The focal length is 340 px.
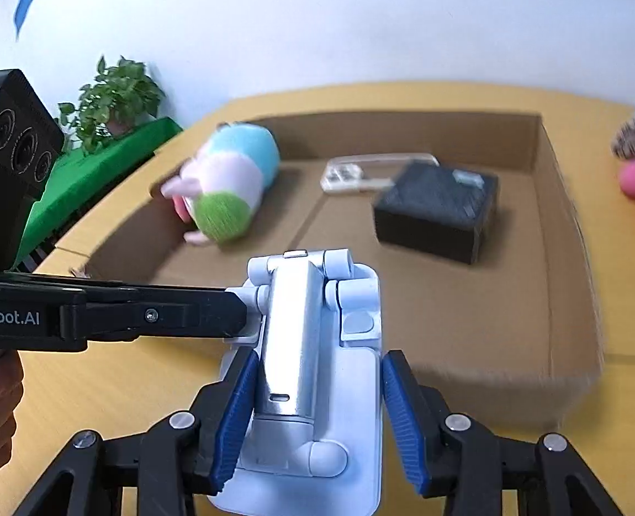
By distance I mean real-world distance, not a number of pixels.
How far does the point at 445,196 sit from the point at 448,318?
0.111 metres

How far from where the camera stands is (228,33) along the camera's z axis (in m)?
0.884

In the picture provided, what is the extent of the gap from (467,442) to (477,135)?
41.1 cm

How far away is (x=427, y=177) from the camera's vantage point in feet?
1.047

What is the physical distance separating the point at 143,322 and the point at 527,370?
23.7cm

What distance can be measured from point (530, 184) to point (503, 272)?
16.8cm

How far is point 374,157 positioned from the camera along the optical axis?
446mm

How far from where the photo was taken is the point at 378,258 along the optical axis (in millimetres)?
318

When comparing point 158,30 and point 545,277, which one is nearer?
point 545,277

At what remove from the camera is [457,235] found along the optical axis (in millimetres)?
274

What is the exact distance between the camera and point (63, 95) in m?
1.339

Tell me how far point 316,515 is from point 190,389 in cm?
20.3

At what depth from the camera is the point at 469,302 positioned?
257 millimetres

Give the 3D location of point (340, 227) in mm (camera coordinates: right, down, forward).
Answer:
(25, -33, 367)

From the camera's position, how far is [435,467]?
0.062 metres

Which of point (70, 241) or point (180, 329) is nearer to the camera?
point (180, 329)

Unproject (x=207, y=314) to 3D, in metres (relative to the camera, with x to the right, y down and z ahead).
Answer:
(-0.042, 0.021, 0.122)

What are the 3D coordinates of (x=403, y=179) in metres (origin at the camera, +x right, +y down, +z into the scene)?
(0.085, -0.078, 0.324)

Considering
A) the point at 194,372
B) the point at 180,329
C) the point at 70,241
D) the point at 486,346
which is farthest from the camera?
the point at 70,241

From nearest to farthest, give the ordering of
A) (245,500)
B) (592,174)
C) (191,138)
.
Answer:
1. (245,500)
2. (592,174)
3. (191,138)

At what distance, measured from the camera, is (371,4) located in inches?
27.27

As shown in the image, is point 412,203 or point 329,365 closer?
point 329,365

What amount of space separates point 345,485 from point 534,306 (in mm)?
225
